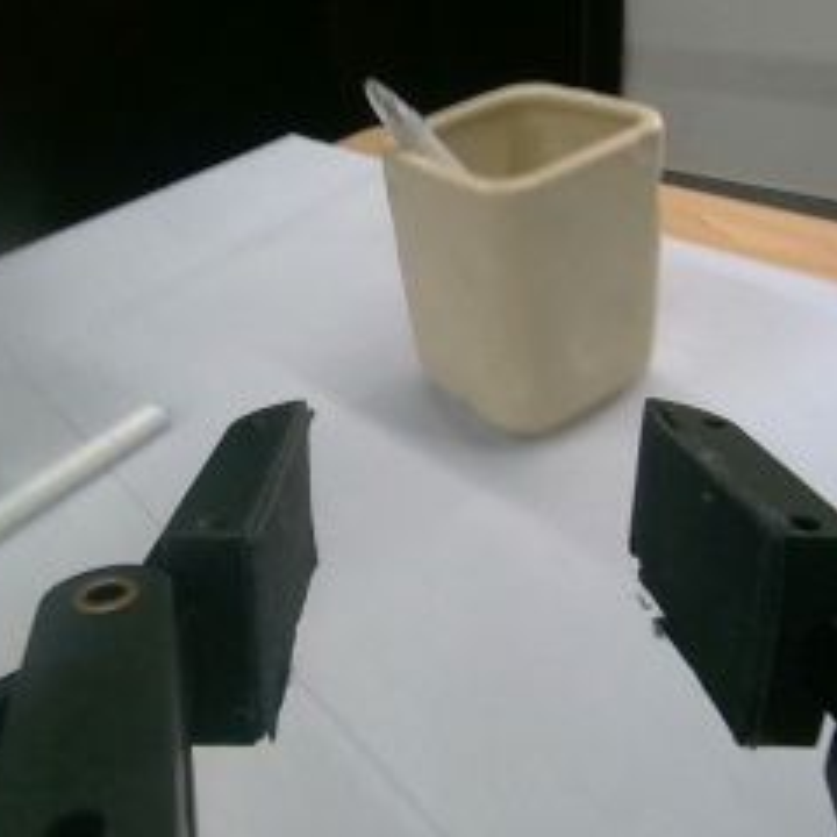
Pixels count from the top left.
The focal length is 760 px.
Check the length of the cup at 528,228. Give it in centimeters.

13.8 centimeters.

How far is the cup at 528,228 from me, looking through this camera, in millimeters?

238 millimeters.

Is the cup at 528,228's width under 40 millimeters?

No.

